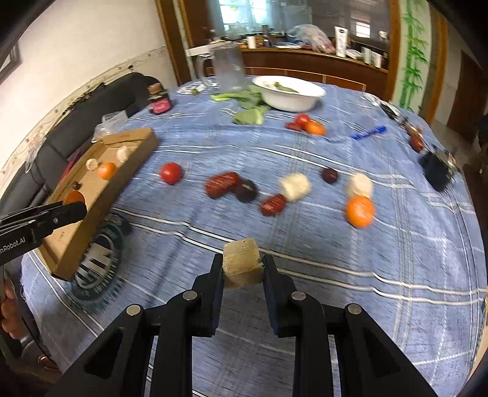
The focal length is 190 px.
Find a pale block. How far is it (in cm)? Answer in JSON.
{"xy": [243, 263], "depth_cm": 10.3}
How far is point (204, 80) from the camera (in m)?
0.41
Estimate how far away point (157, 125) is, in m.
0.39
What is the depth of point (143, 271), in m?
0.18
